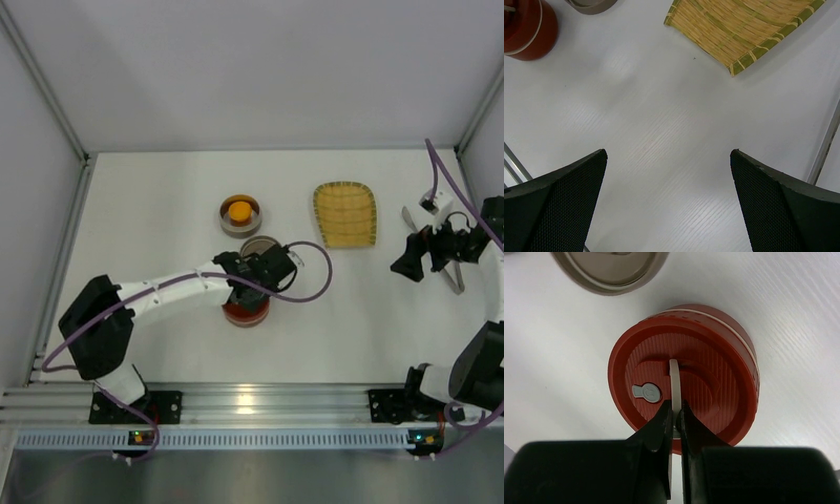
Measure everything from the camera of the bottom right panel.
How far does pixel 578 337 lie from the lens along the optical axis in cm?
23.4

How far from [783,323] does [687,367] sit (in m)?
0.088

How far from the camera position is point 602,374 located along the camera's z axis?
0.819 ft

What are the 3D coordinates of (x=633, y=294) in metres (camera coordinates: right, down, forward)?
(-0.038, -0.077, 0.188)

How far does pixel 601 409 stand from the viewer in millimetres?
283

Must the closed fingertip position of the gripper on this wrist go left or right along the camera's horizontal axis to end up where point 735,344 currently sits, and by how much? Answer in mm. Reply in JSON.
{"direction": "right", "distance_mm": 37}

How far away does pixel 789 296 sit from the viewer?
0.491 ft

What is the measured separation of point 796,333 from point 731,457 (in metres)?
0.161

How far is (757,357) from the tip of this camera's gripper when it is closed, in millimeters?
86

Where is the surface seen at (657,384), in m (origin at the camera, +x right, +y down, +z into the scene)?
(-0.012, 0.004, 0.146)

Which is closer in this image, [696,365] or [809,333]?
[696,365]

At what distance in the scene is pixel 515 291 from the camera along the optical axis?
23.0 cm

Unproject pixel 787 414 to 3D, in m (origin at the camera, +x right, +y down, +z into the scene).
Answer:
(0.109, 0.035, 0.197)

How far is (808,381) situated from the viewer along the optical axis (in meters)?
0.175

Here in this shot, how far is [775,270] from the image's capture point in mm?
145

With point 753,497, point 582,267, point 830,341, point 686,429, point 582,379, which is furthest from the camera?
point 582,379

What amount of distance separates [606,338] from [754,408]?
165 millimetres

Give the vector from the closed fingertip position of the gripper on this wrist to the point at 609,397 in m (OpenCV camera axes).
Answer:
(-0.085, 0.007, 0.117)

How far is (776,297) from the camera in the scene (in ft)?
0.501

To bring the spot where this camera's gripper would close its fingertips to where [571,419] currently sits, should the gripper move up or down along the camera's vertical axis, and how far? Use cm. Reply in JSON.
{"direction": "down", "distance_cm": 4.6}

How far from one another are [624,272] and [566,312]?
93mm

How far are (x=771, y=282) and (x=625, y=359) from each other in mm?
122

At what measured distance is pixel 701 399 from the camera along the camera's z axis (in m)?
0.140

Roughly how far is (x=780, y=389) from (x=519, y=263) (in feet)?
0.949

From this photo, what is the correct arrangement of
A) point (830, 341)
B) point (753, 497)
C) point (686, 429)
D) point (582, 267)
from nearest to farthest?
1. point (753, 497)
2. point (686, 429)
3. point (830, 341)
4. point (582, 267)

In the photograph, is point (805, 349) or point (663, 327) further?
point (805, 349)
